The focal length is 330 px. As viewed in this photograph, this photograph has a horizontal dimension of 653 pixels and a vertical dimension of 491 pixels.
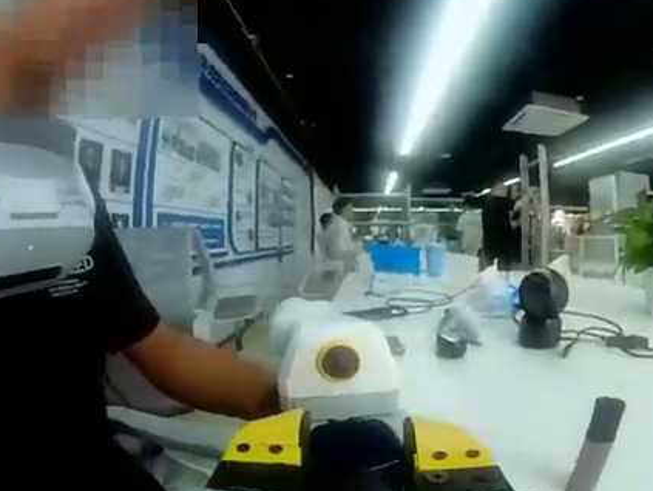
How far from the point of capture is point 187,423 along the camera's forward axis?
0.409 meters

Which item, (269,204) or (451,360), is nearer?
(451,360)

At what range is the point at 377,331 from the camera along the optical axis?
19.3 centimetres

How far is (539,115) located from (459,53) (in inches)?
58.26

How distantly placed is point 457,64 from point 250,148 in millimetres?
2336

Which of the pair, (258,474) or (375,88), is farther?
(375,88)

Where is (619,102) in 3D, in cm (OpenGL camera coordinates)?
(333.8, 177.8, -236.9)

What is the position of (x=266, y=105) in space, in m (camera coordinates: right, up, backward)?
(-0.771, 1.698, -3.686)

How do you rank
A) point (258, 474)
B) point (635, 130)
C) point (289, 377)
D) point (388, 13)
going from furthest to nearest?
point (635, 130)
point (388, 13)
point (289, 377)
point (258, 474)

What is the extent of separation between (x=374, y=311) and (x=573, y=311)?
1.768 ft

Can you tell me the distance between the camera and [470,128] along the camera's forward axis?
4295mm

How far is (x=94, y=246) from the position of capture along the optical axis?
0.304m

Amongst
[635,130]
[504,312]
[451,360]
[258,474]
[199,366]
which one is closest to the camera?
[258,474]

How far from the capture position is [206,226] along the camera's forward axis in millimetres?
2460

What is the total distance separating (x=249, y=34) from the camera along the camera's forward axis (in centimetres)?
247.4

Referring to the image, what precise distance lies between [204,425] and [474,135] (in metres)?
5.133

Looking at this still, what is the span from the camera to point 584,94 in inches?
100.50

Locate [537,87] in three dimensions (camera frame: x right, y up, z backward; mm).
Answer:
(2274, 1824, -2755)

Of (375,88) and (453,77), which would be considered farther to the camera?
(375,88)

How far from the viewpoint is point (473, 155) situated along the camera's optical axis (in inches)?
197.29

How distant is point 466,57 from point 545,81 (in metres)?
0.962

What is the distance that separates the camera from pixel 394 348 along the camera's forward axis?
51.6cm

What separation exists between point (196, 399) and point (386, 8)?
276.7cm
